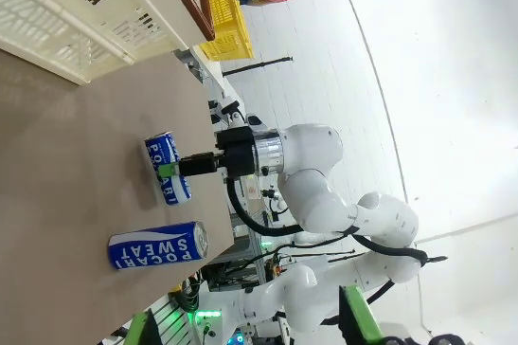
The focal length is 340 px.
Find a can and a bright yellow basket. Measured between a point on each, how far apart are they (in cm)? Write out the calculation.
Can: at (172, 244), depth ≈ 43.0 cm
Bright yellow basket: at (231, 45), depth ≈ 131.0 cm
Gap in the image plane ≈ 69.1 cm
Depth gap = 131.0 - 43.0 = 88.0 cm
Distance = sqrt(gap in the image plane^2 + depth gap^2) = sqrt(69.1^2 + 88.0^2) = 111.9 cm
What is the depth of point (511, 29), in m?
3.231
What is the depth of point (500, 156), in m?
3.502
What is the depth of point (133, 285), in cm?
49.7
